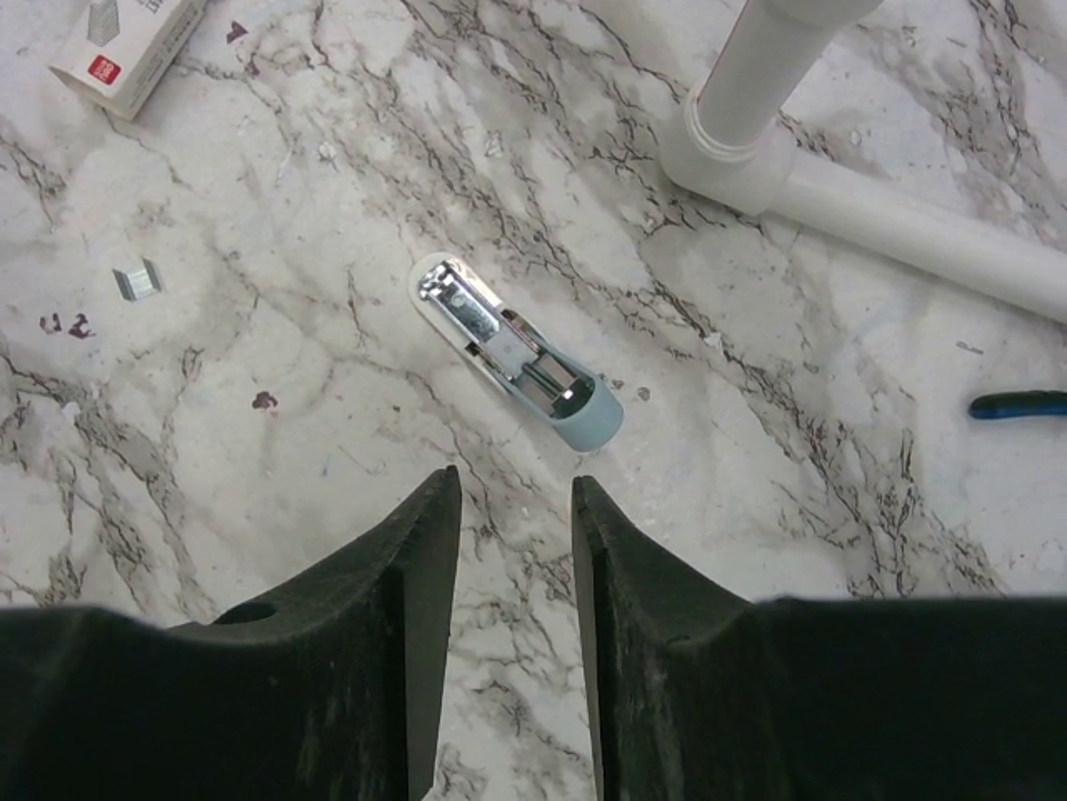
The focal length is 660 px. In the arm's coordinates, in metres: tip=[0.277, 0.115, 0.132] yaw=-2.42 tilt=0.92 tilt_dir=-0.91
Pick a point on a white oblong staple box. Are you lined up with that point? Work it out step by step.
White oblong staple box: at (124, 42)
Going straight down, the gripper lands at: (503, 467)
Offset right in the picture ≈ -0.142 m
Offset up in the picture ≈ 0.162 m
Picture right, in the arm's axes = (cos(yaw), sin(yaw)) = (cos(-2.42), sin(-2.42)) = (-0.751, -0.661)
Picture up, in the arm's axes = (-sin(yaw), cos(yaw)) = (0.661, -0.751)
Move = offset right × picture right + offset up × picture up = -0.142 × (-0.751, -0.661) + 0.162 × (0.661, -0.751) = (0.214, -0.028) m
New position = tip + move = (0.277, 0.115) + (0.214, -0.028) = (0.491, 0.087) m
Distance to move = √(0.214² + (-0.028)²) = 0.216 m
Lined up (within 0.02 m)? 0.216 ≥ 0.02, so no
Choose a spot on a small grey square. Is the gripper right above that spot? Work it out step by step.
Small grey square: at (139, 284)
Going straight down, the gripper lands at: (503, 467)
Offset right in the picture ≈ -0.147 m
Offset up in the picture ≈ 0.076 m
Picture right, in the arm's axes = (cos(yaw), sin(yaw)) = (cos(-2.42), sin(-2.42)) = (-0.751, -0.661)
Picture up, in the arm's axes = (-sin(yaw), cos(yaw)) = (0.661, -0.751)
Move = offset right × picture right + offset up × picture up = -0.147 × (-0.751, -0.661) + 0.076 × (0.661, -0.751) = (0.161, 0.040) m
New position = tip + move = (0.277, 0.115) + (0.161, 0.040) = (0.438, 0.155) m
Distance to move = √(0.161² + 0.040²) = 0.166 m
Lined up (within 0.02 m)? 0.166 ≥ 0.02, so no
